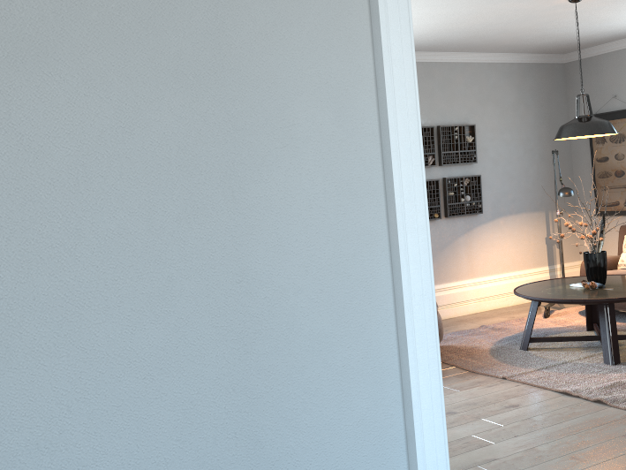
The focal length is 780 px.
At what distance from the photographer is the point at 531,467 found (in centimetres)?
378

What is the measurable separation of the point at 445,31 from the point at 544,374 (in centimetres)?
315

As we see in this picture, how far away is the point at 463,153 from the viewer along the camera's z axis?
8.15 metres

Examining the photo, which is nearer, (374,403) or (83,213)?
(83,213)

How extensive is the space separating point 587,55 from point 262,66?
737 centimetres

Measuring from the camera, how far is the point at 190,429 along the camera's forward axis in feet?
6.40

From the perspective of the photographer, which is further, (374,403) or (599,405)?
(599,405)

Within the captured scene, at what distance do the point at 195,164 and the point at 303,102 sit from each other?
0.35 metres

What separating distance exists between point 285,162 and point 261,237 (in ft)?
0.67

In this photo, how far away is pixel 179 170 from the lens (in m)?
1.93

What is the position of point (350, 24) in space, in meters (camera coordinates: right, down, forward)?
(0.11, -0.58, 2.15)

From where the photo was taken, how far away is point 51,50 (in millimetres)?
1793

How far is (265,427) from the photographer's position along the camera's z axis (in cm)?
204

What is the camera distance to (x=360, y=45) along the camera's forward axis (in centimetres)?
216

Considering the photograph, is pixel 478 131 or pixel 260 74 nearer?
pixel 260 74

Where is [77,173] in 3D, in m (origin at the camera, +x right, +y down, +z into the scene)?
(-0.54, -0.14, 1.82)

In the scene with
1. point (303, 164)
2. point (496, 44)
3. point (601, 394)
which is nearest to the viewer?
point (303, 164)

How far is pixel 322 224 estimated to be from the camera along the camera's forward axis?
2.11 m

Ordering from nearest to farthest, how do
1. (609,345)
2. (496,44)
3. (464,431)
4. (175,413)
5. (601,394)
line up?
(175,413) < (464,431) < (601,394) < (609,345) < (496,44)

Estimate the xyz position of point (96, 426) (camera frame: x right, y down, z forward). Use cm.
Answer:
(-50, 44, 185)

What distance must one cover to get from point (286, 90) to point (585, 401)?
3.49 metres

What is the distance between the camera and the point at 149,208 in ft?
6.23

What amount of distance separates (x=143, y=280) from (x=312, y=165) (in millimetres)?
537
